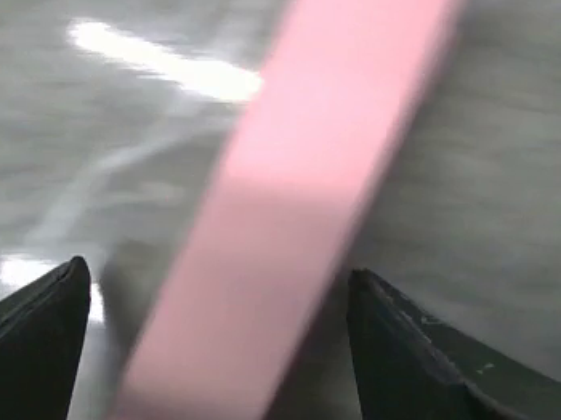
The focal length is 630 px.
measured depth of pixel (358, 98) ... 11.0 centimeters
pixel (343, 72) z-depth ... 11.0 centimeters
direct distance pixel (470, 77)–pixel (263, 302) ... 7.8 centimeters
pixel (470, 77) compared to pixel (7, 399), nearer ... pixel (7, 399)
